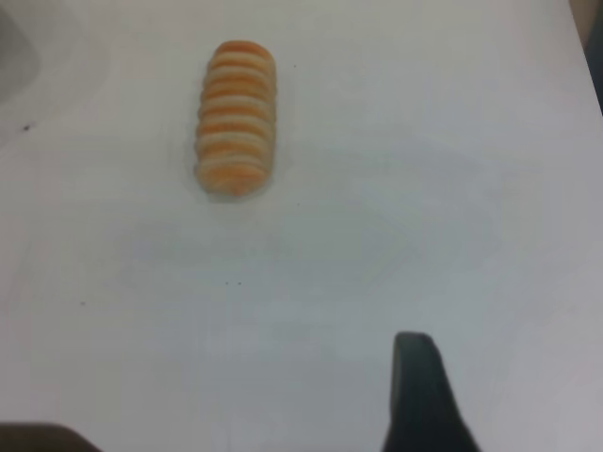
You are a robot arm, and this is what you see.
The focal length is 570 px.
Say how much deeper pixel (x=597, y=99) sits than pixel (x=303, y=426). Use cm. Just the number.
13.8

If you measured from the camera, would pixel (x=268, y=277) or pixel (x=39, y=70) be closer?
pixel (x=268, y=277)

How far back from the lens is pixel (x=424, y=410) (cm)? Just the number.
9.3

